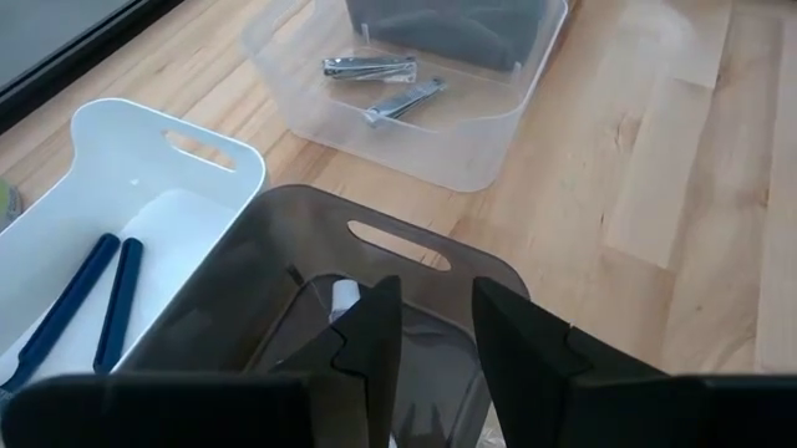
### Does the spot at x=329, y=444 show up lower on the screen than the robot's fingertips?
yes

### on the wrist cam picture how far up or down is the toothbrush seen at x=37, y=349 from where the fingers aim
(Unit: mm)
down by 92 millimeters

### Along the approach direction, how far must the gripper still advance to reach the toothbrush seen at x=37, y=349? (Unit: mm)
99 millimeters

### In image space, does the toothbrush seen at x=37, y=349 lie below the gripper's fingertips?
yes

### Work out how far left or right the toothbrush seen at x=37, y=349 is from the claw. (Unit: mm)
left by 225 millimeters

